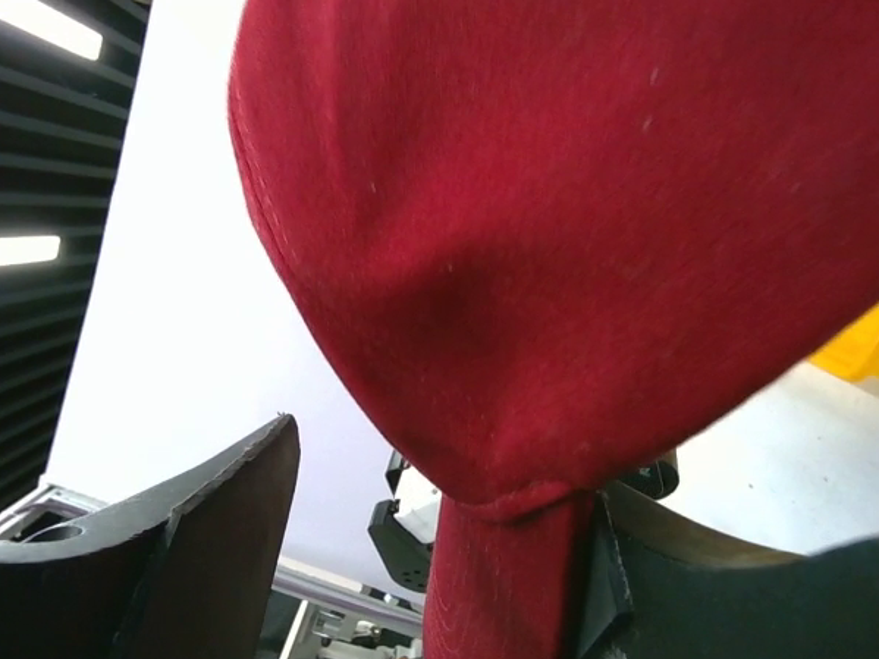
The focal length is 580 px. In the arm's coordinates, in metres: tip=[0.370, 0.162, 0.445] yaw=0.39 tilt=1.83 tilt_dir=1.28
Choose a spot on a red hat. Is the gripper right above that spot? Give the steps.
Red hat: pixel (555, 226)
Going straight down, the gripper lands: right of the image
Offset right in the image ~ 0.051 m (measured in the arm's xy plane; from this camera angle, the point appears left of the landing spot)
Offset up in the image ~ -0.071 m
Image right, in the arm's axes = (cos(yaw), sin(yaw)) = (cos(0.39), sin(0.39)) = (0.925, 0.380)
Image up, in the arm's axes = (-sin(yaw), cos(yaw)) = (-0.380, 0.925)
Move = offset right * image right + offset up * image up = 0.051 * (0.925, 0.380) + (-0.071) * (-0.380, 0.925) = (0.074, -0.046) m
Target = tip + move = (0.370, 0.162) + (0.074, -0.046) = (0.444, 0.116) m
Length of the move = sqrt(0.074**2 + (-0.046)**2) = 0.087 m
Lined up (within 0.02 m)? 0.087 >= 0.02, so no
